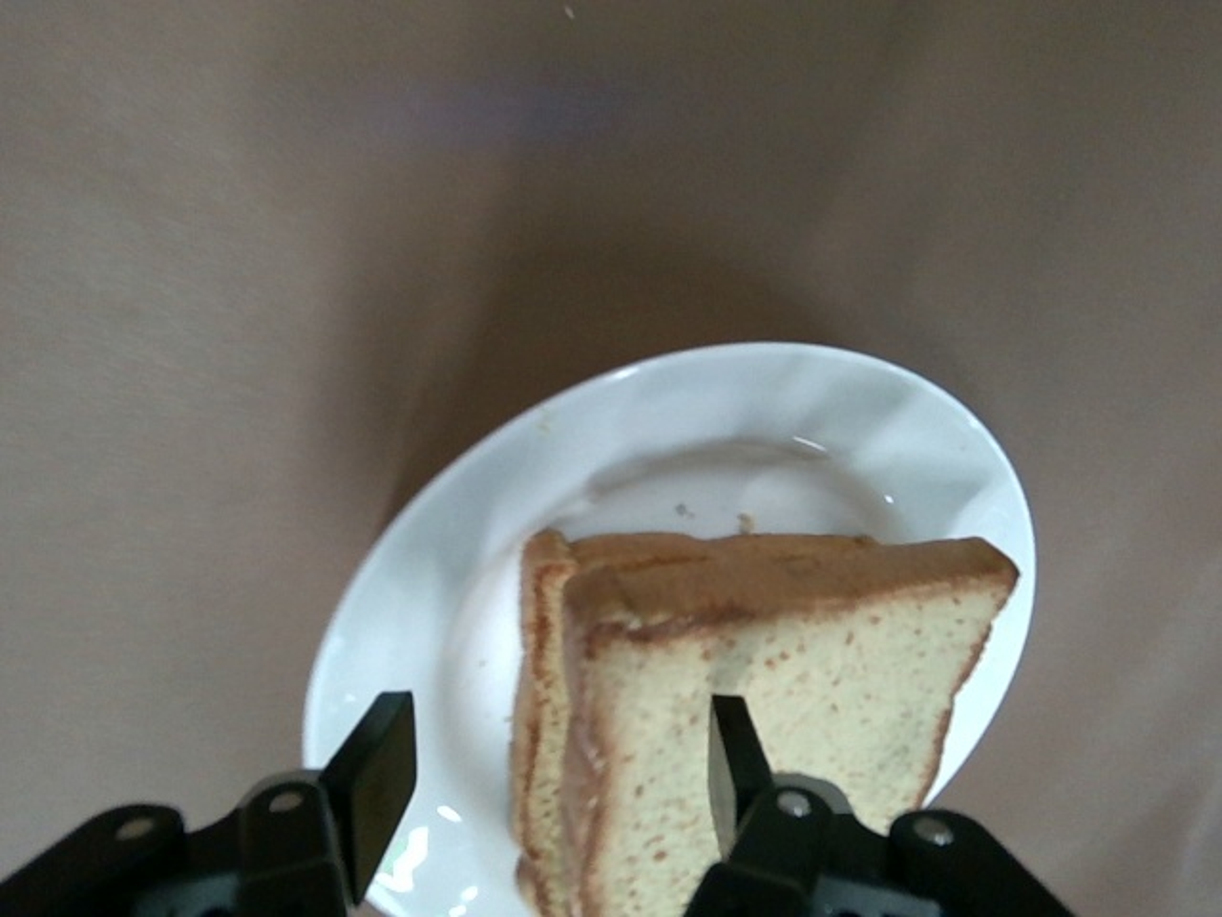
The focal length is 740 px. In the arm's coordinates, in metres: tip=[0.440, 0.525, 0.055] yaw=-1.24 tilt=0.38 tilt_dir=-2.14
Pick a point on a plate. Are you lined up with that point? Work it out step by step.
Plate: pixel (766, 438)
Going straight down, the gripper lands at: (564, 721)
Error right in the picture: about 0.065 m
Error up in the picture: about 0.047 m
Picture right, in the arm's axes = (cos(yaw), sin(yaw)) = (cos(-1.24), sin(-1.24)) = (0.325, -0.946)
Picture up, in the arm's axes = (-sin(yaw), cos(yaw)) = (0.946, 0.325)
Move = error right * picture right + error up * picture up = 0.065 * (0.325, -0.946) + 0.047 * (0.946, 0.325) = (0.066, -0.046) m
Goal = tip + move = (0.440, 0.525) + (0.066, -0.046) = (0.506, 0.479) m
Distance to move = sqrt(0.066^2 + (-0.046)^2) = 0.080 m
Lined up (within 0.02 m)? 0.080 >= 0.02, so no
